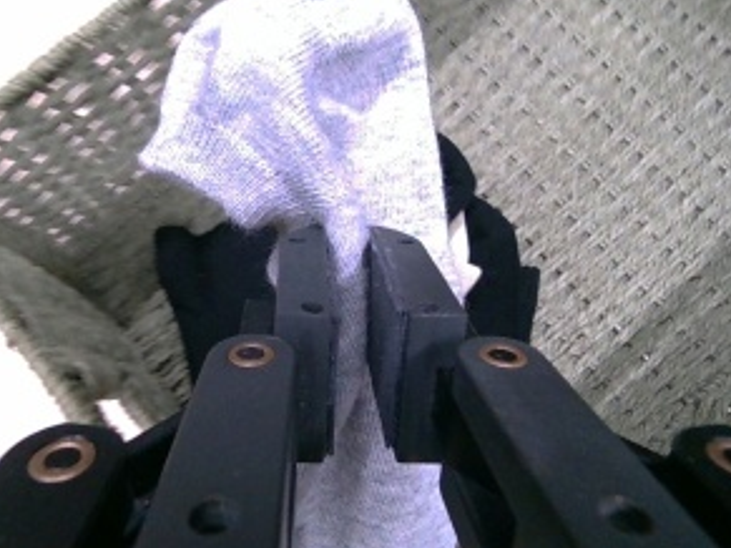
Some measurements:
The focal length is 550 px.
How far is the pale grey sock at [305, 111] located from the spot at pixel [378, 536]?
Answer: ~3.0 in
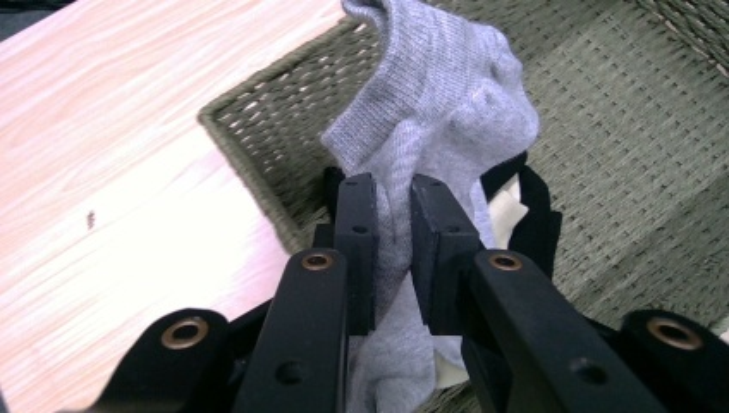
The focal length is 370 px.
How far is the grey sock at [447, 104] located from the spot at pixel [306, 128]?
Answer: ~6.9 in
